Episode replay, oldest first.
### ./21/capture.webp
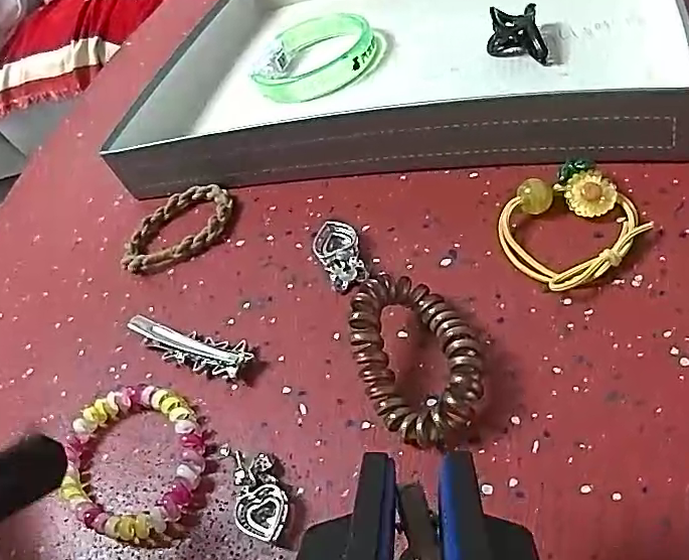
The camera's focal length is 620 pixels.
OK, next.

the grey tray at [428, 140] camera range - 25.0 centimeters
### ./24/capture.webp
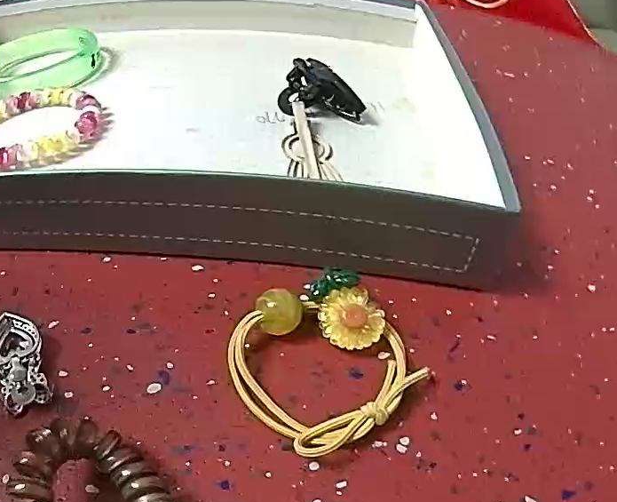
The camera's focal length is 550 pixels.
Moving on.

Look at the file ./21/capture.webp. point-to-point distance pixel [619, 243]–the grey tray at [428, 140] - 9.1 centimeters
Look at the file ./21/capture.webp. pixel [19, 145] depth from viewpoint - 134.8 centimeters
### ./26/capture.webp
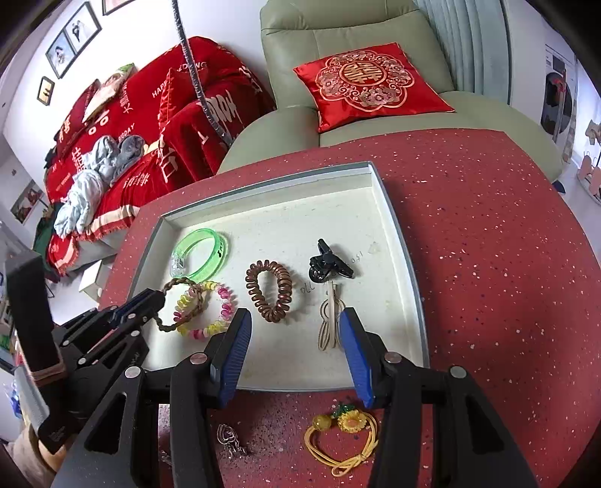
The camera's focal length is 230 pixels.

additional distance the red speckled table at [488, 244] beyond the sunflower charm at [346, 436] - 4.1 centimeters
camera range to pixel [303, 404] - 14.9 centimeters
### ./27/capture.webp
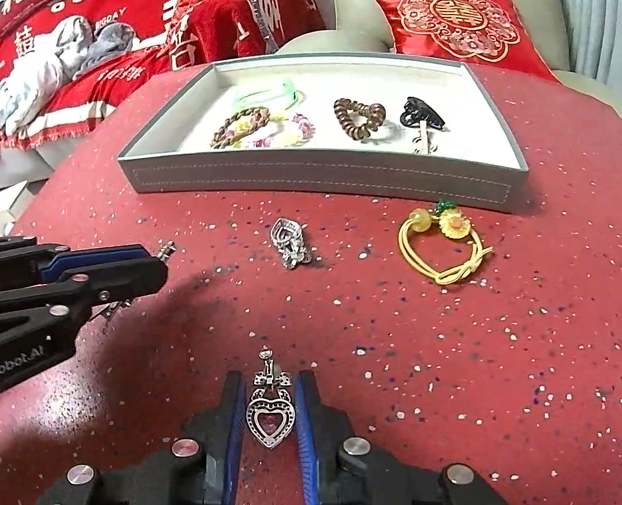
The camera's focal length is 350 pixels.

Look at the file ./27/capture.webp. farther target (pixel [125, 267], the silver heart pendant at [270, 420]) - Pixel [125, 267]
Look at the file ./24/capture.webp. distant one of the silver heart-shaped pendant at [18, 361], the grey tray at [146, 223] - The grey tray
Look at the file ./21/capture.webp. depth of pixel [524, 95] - 21.9 centimeters
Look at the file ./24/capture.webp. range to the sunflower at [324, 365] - 15.6 centimeters
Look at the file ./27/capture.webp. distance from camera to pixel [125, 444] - 13.0 centimeters
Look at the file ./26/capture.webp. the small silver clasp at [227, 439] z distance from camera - 13.9 centimeters
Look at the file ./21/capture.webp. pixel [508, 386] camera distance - 18.9 centimeters
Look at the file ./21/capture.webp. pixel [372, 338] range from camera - 19.6 centimeters
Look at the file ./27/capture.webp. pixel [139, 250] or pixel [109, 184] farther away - Pixel [109, 184]
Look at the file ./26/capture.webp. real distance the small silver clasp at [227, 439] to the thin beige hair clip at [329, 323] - 13.2 centimeters
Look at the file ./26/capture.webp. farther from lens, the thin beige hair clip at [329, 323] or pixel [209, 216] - Pixel [209, 216]
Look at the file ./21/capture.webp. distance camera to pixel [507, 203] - 23.7 centimeters
